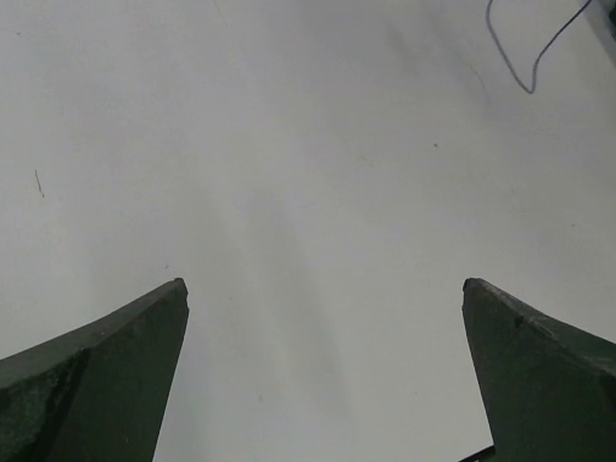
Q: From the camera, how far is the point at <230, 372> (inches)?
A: Approximately 13.9 in.
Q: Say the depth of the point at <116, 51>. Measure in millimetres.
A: It's about 422 mm away.
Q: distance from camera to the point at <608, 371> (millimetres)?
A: Close to 75 mm.
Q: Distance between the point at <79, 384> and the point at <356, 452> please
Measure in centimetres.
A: It comes to 30.1 cm.
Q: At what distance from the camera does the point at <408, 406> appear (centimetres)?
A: I'd estimate 35.9 cm.
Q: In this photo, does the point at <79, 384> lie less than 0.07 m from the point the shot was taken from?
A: No
